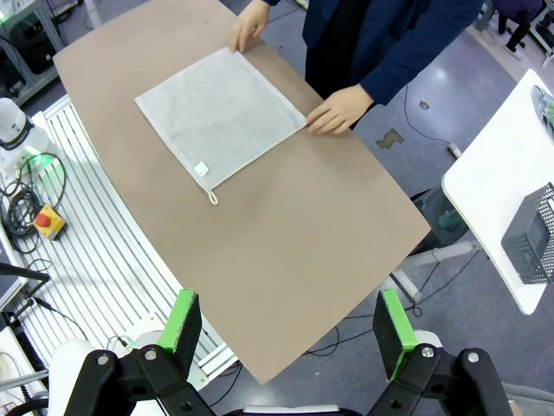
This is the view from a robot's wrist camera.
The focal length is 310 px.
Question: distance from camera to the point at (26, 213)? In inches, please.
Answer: Roughly 30.4 inches from the viewpoint.

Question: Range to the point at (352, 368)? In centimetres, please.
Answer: Close to 153.0 centimetres.

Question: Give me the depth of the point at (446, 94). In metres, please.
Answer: The point at (446, 94) sits about 2.123 metres away.

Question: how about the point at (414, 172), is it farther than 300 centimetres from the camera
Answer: no

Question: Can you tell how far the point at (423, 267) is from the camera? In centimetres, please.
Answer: Close to 170.6 centimetres.

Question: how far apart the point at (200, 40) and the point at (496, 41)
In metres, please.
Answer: 3.582 metres or so.

